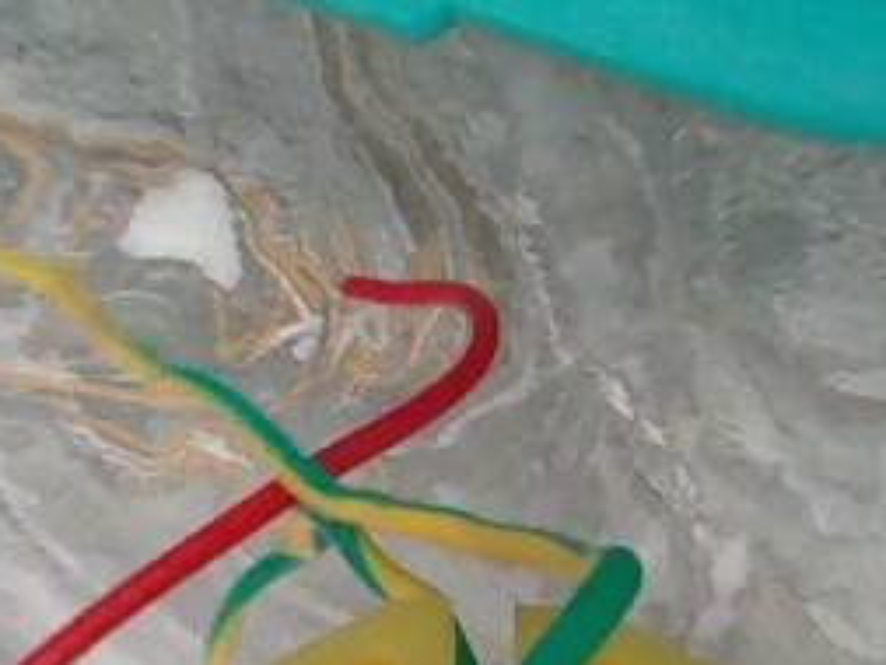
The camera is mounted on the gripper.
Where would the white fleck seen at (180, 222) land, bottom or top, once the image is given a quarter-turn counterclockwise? Bottom.
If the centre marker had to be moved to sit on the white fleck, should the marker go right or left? Left.
